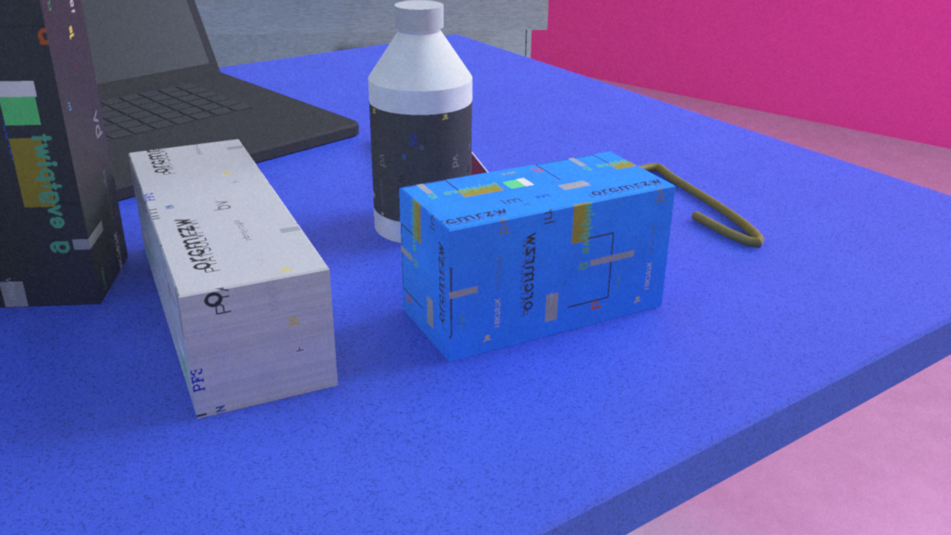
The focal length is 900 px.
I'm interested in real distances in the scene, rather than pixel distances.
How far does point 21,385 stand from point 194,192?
0.430ft

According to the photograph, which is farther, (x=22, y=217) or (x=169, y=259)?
(x=22, y=217)

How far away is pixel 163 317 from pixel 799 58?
10.296 feet

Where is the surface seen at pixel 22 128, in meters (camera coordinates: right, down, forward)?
(-0.233, -0.072, 0.462)

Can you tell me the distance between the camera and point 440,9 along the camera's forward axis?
0.55 metres

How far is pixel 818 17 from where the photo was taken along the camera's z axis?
3.14 m

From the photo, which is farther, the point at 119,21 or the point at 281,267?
the point at 119,21

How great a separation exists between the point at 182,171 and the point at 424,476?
0.25 m

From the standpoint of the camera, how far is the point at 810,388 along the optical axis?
44.2 cm

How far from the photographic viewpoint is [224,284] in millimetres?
395

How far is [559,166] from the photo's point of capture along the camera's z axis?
1.659ft

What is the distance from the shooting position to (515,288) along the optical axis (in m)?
0.46

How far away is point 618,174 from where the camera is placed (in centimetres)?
49.4

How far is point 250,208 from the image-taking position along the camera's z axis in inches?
18.57

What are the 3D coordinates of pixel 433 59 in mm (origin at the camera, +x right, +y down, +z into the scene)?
(-25, -126, 545)

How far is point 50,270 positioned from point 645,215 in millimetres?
329

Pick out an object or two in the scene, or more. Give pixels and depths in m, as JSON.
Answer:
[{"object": "box", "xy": [233, 278], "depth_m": 0.401}]

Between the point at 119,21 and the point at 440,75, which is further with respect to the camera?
the point at 119,21
